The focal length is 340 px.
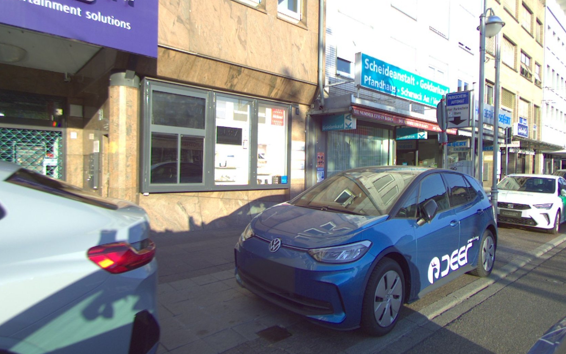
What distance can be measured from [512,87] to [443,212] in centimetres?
2228

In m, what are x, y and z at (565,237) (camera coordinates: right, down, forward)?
(6.48, 1.34, 7.96)

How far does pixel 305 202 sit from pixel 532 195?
7.68m

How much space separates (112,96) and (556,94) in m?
35.4

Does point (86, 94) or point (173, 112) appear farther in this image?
point (86, 94)

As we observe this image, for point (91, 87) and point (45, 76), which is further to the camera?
point (45, 76)

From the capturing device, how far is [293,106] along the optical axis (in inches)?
363

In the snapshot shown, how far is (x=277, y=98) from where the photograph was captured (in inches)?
343

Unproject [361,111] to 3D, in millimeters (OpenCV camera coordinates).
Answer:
(2077, -1678, 9018)

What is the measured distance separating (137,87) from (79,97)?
12.8 feet

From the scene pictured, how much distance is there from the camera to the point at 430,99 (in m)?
11.3

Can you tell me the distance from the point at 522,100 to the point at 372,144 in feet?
57.7

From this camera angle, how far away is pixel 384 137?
12748mm

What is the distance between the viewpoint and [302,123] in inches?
372

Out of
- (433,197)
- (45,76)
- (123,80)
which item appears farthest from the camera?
(45,76)

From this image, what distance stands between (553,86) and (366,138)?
24.8 m

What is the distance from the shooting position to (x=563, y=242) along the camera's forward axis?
7.52 meters

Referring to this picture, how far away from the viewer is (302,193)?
454 centimetres

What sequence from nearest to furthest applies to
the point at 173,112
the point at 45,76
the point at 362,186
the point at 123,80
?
the point at 362,186, the point at 123,80, the point at 173,112, the point at 45,76

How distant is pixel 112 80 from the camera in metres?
6.30

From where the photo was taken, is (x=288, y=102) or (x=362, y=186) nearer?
(x=362, y=186)

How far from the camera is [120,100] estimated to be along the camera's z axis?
20.7ft

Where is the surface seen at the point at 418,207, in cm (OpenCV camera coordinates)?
(150, 32, 379)
